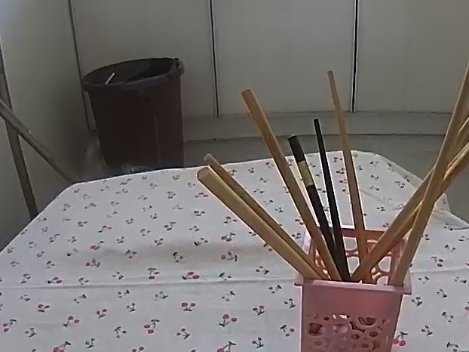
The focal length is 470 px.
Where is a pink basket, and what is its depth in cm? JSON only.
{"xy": [348, 322], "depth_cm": 32.0}
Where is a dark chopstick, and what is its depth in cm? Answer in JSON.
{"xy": [340, 247], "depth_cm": 34.6}
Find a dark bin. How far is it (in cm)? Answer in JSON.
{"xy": [135, 97], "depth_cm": 100.9}
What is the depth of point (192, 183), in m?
0.62
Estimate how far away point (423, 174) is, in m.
1.21
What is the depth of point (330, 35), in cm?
121.2
